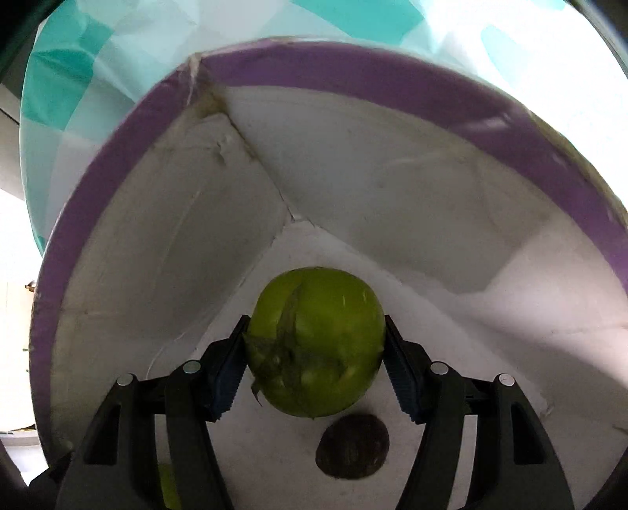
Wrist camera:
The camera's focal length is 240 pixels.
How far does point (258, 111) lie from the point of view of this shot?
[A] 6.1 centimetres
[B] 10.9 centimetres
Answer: A
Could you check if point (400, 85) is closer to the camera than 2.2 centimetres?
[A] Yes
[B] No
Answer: B
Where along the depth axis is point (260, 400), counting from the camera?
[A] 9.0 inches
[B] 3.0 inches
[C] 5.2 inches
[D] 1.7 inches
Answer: C
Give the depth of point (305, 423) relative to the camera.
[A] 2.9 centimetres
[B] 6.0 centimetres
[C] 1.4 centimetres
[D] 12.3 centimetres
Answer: D
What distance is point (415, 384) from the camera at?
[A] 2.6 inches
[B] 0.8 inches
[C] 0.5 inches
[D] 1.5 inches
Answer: A
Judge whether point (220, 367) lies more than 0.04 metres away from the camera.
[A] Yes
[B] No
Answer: A
